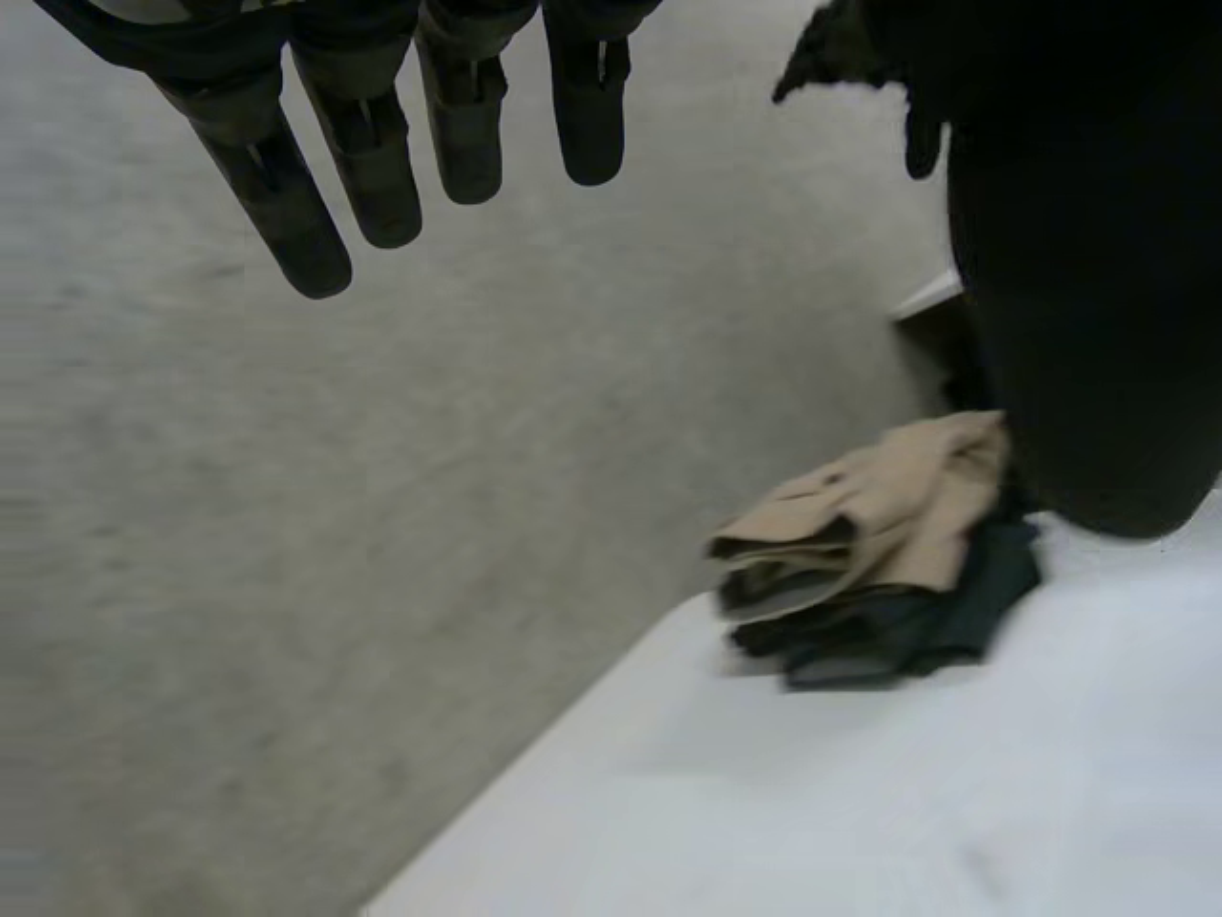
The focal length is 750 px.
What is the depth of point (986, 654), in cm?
50.9
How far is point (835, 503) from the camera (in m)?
0.568
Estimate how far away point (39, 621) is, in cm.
54.8
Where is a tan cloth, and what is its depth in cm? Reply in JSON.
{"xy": [875, 520], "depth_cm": 53.3}
